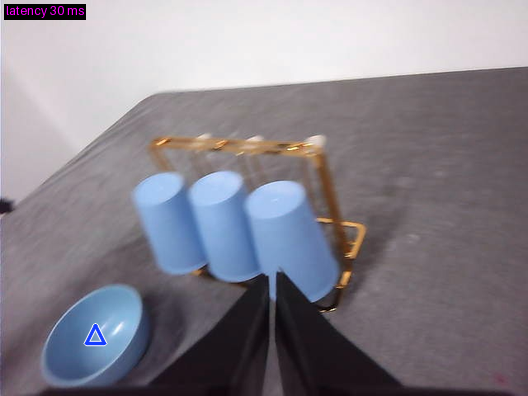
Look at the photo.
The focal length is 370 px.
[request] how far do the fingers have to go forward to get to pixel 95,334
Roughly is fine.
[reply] The axial distance from the jaws to pixel 95,334 is 27 centimeters.
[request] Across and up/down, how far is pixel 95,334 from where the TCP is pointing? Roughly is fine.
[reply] Lining the jaws up with pixel 95,334 requires a translation of 22 centimeters to the left and 25 centimeters down.
